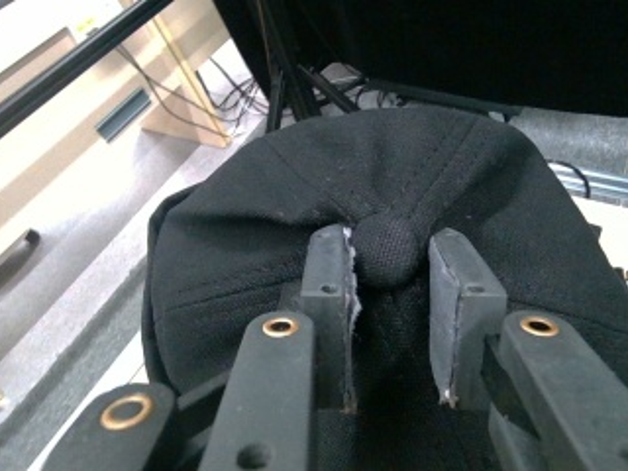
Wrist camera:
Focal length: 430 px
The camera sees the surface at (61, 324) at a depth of 1.48 meters.
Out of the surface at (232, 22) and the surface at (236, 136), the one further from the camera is the surface at (236, 136).
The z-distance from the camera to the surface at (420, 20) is 1.34 meters.
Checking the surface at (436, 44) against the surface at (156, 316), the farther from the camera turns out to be the surface at (436, 44).
